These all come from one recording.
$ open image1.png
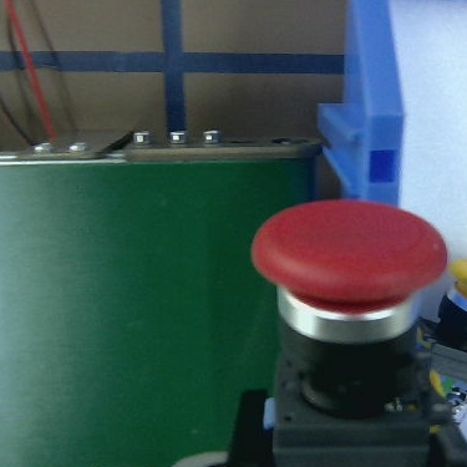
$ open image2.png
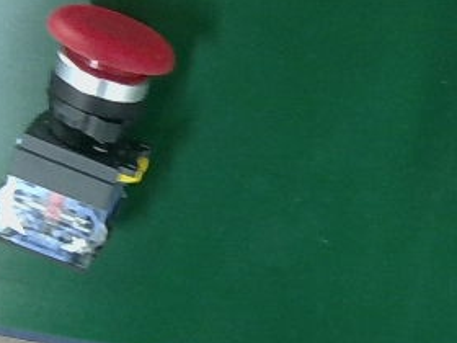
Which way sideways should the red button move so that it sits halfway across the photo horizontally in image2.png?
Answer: right
